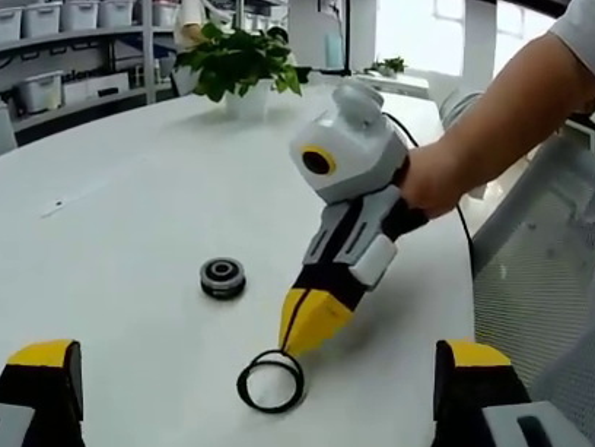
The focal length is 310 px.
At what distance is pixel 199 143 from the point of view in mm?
665

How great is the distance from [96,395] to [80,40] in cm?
263.4

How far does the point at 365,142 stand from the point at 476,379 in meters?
0.166

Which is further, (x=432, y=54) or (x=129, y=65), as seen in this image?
(x=432, y=54)

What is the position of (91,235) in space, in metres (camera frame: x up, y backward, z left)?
(-0.020, -0.335, 0.265)

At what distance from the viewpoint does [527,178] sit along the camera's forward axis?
1.017ft

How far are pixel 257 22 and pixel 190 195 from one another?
3.870 m

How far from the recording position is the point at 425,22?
4.338 metres

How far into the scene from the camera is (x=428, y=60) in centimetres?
463.1

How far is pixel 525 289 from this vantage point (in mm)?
253

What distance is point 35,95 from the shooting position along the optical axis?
1421 mm

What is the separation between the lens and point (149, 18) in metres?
1.874

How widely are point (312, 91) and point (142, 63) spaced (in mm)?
2020

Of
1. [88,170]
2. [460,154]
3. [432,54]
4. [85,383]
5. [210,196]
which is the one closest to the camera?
[85,383]

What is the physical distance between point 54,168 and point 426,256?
2.402 feet

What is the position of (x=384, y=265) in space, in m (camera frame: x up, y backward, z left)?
(-0.028, -0.198, -0.057)

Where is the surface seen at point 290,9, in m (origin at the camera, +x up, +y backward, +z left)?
(3.980, -4.794, 0.044)

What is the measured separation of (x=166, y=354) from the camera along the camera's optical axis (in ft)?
0.700

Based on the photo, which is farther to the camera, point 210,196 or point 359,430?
point 210,196

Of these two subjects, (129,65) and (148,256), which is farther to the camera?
(129,65)

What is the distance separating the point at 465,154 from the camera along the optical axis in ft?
0.759

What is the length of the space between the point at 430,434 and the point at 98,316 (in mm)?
291

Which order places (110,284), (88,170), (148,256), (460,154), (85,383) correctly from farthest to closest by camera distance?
(88,170)
(148,256)
(110,284)
(460,154)
(85,383)
